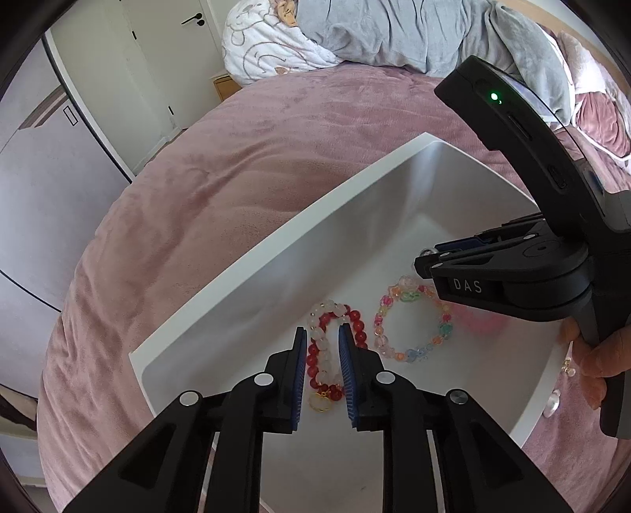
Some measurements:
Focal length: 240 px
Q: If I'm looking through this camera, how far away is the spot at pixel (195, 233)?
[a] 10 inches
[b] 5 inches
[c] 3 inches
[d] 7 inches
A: a
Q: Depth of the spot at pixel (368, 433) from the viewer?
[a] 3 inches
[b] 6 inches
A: b
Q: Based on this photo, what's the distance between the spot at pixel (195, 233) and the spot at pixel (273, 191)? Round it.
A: 4 inches
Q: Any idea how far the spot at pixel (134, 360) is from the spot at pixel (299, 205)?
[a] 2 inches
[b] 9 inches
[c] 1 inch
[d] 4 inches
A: b
